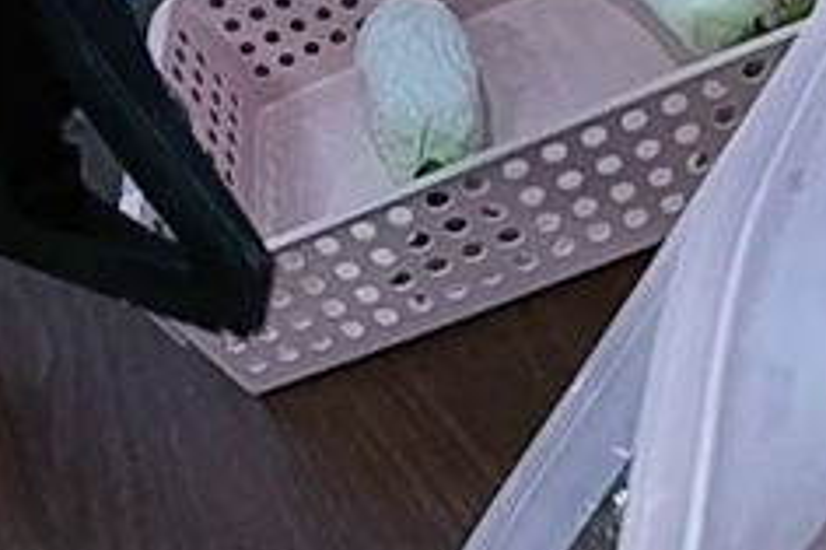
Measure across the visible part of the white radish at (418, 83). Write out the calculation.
Real span ≈ 4.8 cm
Edges: (366, 93), (476, 73)
Span in pixels = √((476 − 366)² + (93 − 73)²) = 112 px
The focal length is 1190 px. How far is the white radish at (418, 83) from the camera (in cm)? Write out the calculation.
Depth = focal length × real span ÷ span in pixels = 1190 × 4.8 ÷ 112 = 51.0 cm
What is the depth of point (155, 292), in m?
0.181
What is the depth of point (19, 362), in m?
0.550
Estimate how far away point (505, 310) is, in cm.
46.3
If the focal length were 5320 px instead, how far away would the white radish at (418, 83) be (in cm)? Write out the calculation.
Depth = focal length × real span ÷ span in pixels = 5320 × 4.8 ÷ 112 = 228.0 cm
